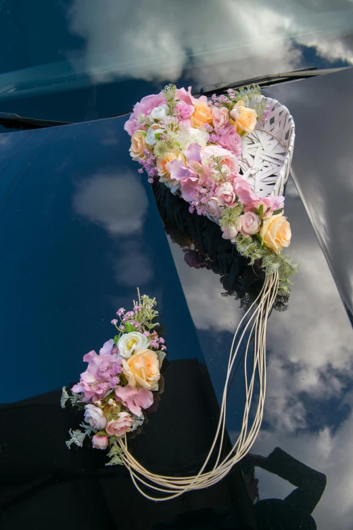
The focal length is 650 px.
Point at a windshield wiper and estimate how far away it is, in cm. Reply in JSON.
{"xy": [266, 80], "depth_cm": 125.0}
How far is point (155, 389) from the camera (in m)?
0.896
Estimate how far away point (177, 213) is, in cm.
106.2
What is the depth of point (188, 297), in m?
0.964
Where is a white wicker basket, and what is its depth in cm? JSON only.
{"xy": [266, 150], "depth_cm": 110.4}
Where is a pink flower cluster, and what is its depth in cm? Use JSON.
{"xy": [120, 376], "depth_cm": 87.7}
